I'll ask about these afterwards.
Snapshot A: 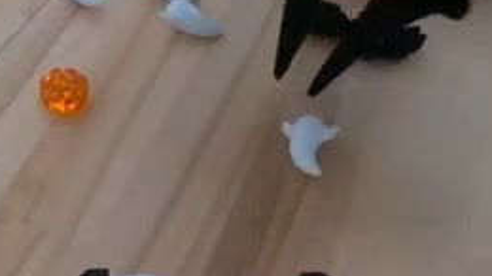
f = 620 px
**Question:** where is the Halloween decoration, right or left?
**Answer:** left

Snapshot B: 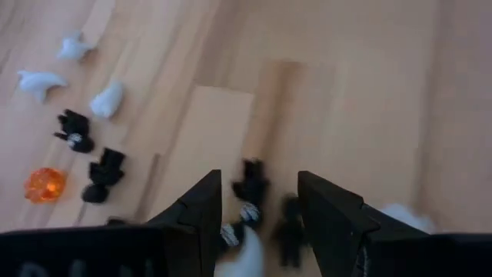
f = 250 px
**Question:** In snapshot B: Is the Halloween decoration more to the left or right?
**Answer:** left

